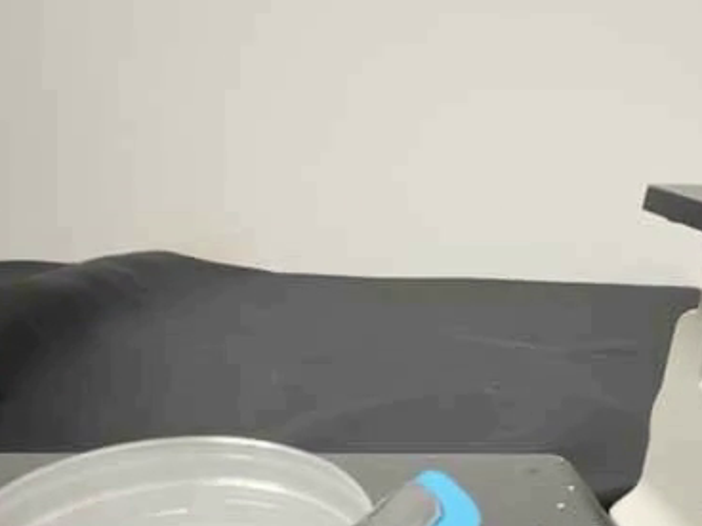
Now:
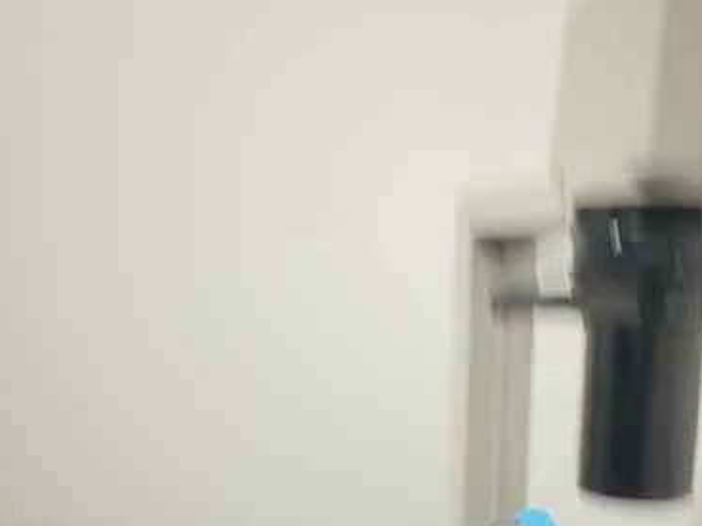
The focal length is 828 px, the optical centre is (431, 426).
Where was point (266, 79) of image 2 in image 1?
out of view
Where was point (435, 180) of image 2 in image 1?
out of view
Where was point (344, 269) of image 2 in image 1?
out of view
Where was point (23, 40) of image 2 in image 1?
out of view
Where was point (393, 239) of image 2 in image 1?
out of view
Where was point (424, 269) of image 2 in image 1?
out of view
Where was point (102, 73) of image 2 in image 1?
out of view
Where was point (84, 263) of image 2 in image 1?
out of view
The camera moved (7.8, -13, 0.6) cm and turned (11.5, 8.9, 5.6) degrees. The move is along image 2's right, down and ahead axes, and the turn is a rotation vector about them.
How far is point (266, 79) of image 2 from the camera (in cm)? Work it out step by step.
In image 1: out of view, so can't triangulate
Depth ~ 85.9 cm
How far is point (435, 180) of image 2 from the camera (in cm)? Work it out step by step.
In image 1: out of view, so can't triangulate
Depth ~ 85.8 cm
